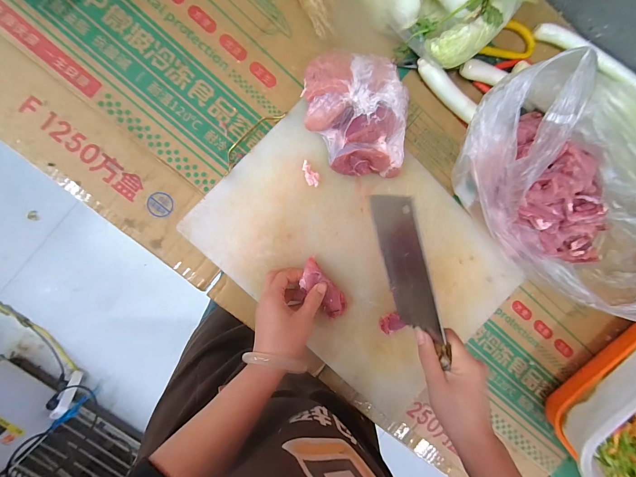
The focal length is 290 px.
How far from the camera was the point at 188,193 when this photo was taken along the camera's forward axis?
41.3 cm

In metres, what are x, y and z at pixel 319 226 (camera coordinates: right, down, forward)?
(0.002, -0.017, 0.427)

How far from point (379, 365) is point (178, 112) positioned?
467 millimetres

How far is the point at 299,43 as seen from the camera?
0.41 meters

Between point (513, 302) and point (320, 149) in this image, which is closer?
point (320, 149)

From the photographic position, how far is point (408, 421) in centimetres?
48.3

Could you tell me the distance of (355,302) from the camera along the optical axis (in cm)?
43.8

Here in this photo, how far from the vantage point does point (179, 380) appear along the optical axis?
1.489 feet

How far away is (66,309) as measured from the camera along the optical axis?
1155 mm

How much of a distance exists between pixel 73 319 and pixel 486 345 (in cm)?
141.0

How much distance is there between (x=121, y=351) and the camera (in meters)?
1.17

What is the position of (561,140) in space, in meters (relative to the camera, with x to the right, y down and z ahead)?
(0.259, -0.104, 0.312)

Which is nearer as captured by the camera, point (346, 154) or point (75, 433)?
point (346, 154)

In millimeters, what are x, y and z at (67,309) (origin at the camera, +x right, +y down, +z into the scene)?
(-979, 277, 1156)

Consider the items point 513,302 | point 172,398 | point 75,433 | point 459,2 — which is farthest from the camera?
point 75,433

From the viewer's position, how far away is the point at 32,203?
3.774 ft

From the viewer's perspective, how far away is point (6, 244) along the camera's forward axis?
111.6 centimetres

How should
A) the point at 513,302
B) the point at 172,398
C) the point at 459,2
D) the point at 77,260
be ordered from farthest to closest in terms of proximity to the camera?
the point at 77,260, the point at 513,302, the point at 172,398, the point at 459,2

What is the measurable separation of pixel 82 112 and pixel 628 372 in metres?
0.86

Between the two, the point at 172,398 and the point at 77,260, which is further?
the point at 77,260

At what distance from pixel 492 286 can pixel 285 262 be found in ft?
1.06

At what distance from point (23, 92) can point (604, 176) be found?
2.516 ft

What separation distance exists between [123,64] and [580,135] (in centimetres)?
62.1
